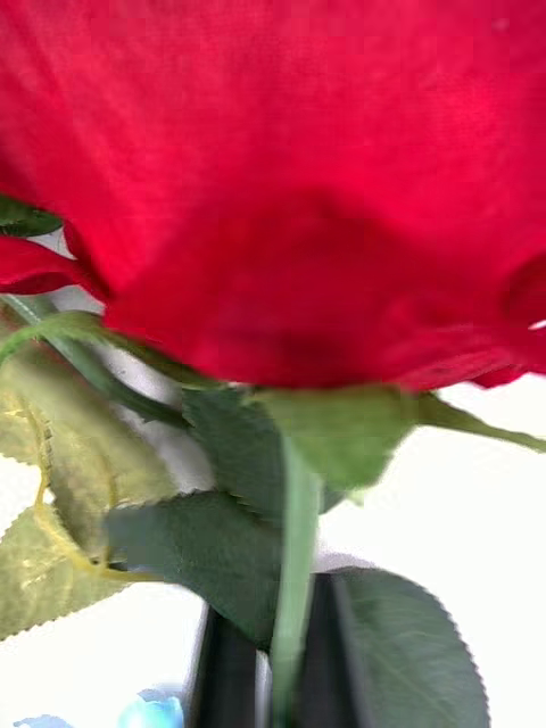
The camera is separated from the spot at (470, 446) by 0.10 m.
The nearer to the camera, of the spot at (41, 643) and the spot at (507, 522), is the spot at (507, 522).
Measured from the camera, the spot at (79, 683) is 0.13 m away.
